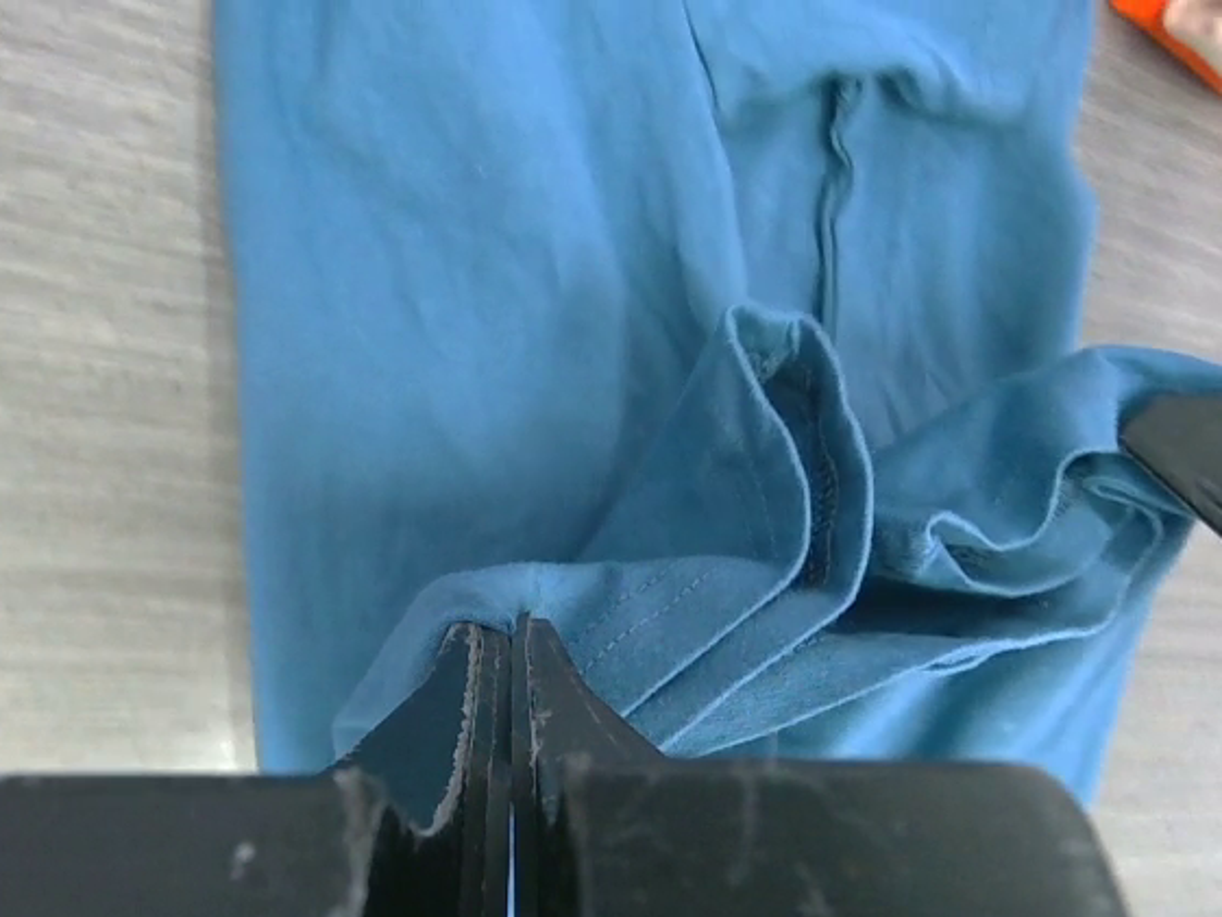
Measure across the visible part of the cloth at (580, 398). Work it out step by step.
Physical size ≈ 19.9 cm
Endpoints: (242, 398), (1146, 398)
Apparent size = 1146 - 242 = 904 px
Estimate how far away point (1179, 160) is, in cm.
29.3
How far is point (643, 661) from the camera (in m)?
0.159
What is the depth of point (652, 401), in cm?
21.5
